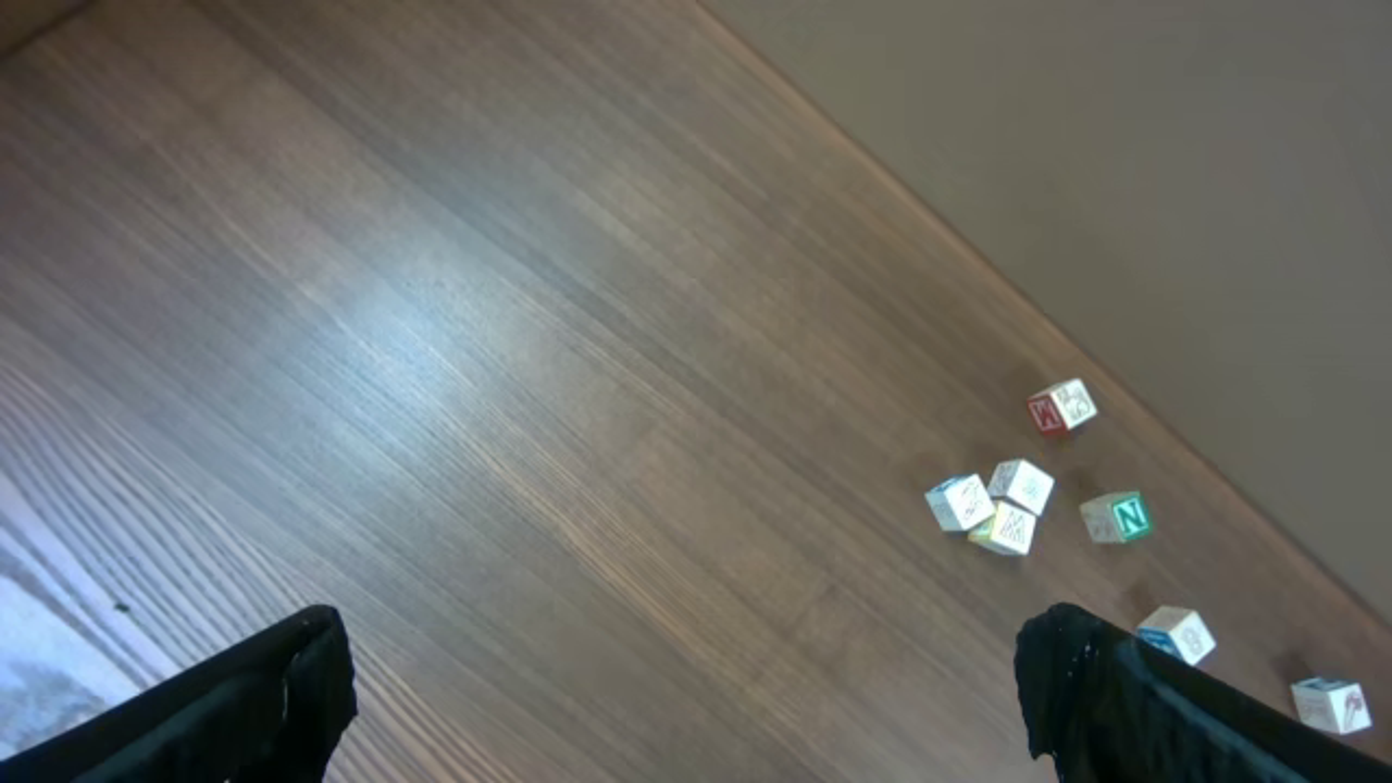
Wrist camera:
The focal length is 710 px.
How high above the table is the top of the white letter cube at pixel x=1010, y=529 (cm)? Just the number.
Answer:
3.0
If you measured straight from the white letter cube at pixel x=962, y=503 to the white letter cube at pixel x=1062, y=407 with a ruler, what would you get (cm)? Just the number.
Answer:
11.5
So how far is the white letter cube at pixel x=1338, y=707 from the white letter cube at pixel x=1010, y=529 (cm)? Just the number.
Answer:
28.8
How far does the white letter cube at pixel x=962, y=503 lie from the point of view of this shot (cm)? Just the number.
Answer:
49.3
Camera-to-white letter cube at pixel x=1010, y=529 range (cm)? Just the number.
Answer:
49.4
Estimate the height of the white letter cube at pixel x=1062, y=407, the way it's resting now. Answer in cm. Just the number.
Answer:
3.1
